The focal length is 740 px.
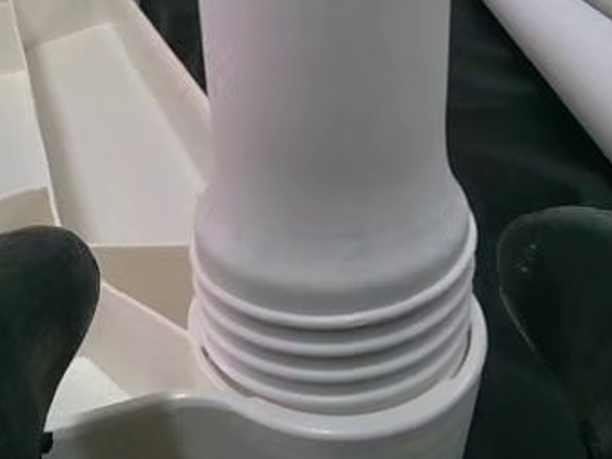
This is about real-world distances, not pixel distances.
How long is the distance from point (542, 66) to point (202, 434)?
208 mm

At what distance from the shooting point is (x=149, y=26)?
0.269 m

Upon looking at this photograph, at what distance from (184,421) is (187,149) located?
5.34 inches

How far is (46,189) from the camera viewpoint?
0.170 meters

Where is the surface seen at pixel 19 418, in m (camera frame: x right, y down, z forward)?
(-0.028, 0.019, 0.072)

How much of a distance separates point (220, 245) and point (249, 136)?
0.019 m

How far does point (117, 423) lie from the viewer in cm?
11.5

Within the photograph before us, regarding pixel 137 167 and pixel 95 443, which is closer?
pixel 95 443

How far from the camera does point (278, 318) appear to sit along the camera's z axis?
105 millimetres

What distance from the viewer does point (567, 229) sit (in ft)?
0.301

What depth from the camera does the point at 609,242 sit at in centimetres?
8.5

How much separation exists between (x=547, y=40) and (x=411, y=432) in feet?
0.655

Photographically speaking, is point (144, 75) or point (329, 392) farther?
point (144, 75)

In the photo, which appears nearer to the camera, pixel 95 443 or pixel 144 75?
pixel 95 443

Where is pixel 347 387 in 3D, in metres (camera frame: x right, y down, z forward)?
(0.006, 0.023, 0.110)

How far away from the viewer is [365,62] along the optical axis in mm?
88

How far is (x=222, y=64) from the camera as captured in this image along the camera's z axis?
0.307 ft

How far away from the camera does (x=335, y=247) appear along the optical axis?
0.101 m

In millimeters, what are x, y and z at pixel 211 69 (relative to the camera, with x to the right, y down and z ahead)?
(-13, -21, 97)

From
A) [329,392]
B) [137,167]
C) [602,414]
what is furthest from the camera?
[137,167]

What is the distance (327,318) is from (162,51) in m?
0.172

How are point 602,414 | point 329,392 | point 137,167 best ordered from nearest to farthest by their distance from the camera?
point 602,414
point 329,392
point 137,167
